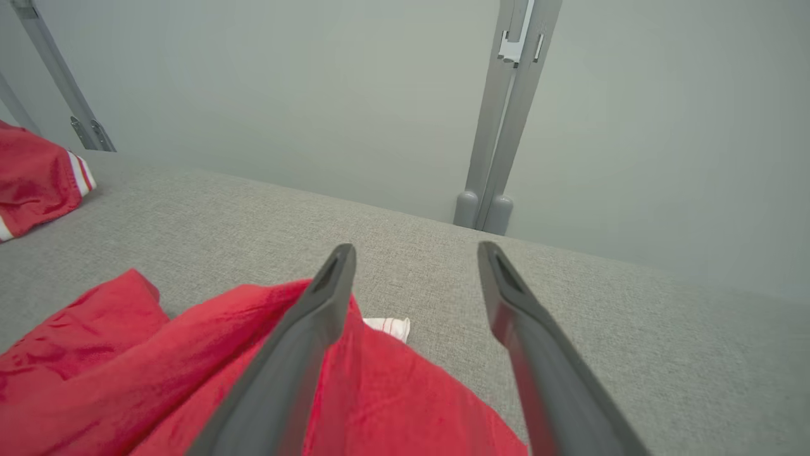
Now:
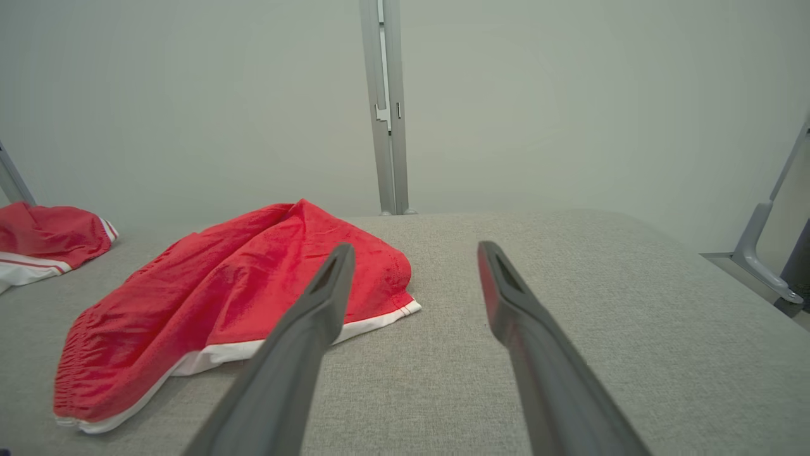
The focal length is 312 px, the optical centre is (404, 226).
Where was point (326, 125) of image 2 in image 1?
[420, 50]
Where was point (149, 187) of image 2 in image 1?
[188, 93]
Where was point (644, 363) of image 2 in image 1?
out of view
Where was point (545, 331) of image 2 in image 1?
on the gripper
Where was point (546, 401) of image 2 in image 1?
on the gripper
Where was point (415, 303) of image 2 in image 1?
out of view
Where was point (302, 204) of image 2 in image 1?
hidden
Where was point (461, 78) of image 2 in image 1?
[667, 12]
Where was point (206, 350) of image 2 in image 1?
out of view
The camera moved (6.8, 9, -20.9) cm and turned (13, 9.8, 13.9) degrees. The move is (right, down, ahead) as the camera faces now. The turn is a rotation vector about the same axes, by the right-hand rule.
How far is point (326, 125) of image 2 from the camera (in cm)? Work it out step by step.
Match in image 1: (420, 50)
Lens distortion: small
With the camera's turn undone = (420, 50) rotated by (-13, -9.8, -13.9) degrees = (336, 139)
Parallax in y = 139 - 125 = 14 px
Pixels from centre = 139 - 226 = -87 px
Depth = (focal length * move down - pixels from centre * move ahead) / parallax = (312 * 9 - (-87) * (-20.9)) / 14 = (2808 - 1818.3) / 14 = 989.7 / 14 = 70.7 cm
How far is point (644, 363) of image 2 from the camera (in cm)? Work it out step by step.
Match in image 1: out of view, so can't triangulate
Depth ≈ 23.5 cm
